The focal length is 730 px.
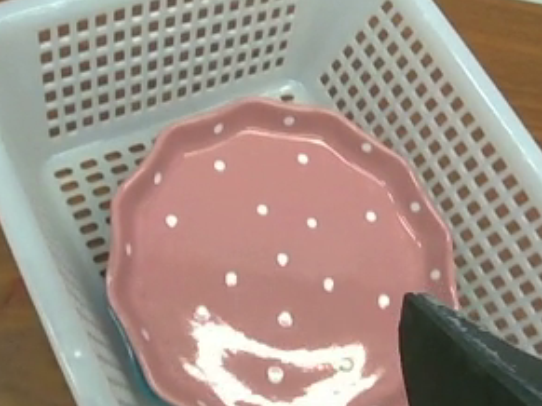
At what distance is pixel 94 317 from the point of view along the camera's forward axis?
1.238 feet

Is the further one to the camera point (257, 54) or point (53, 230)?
point (257, 54)

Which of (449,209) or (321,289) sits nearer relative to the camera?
(321,289)

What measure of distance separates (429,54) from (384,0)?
43 millimetres

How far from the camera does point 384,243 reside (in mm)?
424

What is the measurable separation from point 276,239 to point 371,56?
13.2 cm

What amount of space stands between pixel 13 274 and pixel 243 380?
13.9 cm

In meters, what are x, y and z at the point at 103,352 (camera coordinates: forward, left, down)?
(0.321, 0.075, 0.067)

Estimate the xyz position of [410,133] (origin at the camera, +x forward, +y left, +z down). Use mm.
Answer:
(441, -83, -42)

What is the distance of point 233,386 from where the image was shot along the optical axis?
0.364 m

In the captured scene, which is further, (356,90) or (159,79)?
(356,90)

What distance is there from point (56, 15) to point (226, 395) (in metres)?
0.206

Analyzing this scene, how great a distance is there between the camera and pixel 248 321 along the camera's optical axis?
0.382 m

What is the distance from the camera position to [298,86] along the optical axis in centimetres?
49.2

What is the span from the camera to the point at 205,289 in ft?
1.250

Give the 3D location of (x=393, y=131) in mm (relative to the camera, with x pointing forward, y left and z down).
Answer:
(451, -75, -44)

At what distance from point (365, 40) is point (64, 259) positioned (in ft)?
0.735

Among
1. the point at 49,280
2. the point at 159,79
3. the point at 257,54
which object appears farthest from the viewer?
the point at 257,54

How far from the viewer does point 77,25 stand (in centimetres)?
36.4

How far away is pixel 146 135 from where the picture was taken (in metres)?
0.444

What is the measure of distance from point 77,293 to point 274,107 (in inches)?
6.05

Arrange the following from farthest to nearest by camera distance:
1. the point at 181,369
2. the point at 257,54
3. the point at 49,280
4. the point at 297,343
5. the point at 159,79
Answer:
1. the point at 257,54
2. the point at 159,79
3. the point at 297,343
4. the point at 181,369
5. the point at 49,280

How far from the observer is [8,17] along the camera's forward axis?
33.8 cm
